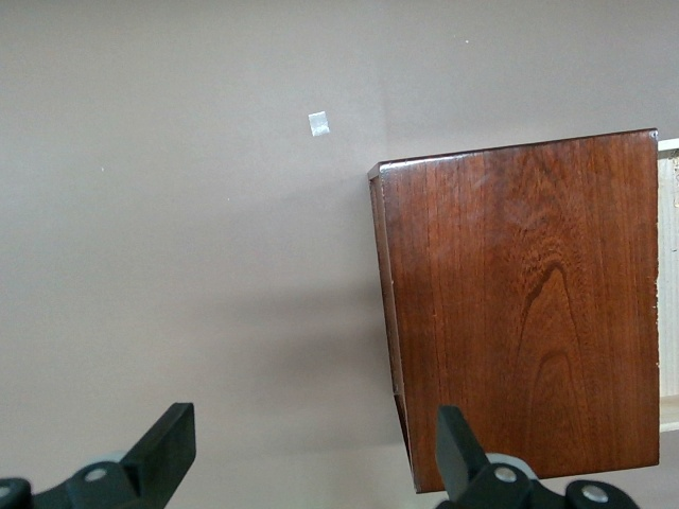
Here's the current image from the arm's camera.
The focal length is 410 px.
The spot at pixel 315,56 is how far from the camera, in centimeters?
55.4 cm
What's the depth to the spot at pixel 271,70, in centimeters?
55.7 cm
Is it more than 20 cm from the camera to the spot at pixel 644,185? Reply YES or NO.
YES
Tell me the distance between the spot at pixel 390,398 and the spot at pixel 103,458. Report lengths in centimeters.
46.4 cm
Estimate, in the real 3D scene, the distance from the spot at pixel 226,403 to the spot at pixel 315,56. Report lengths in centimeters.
52.3 cm
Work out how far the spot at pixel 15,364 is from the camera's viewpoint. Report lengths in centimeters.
62.2 cm
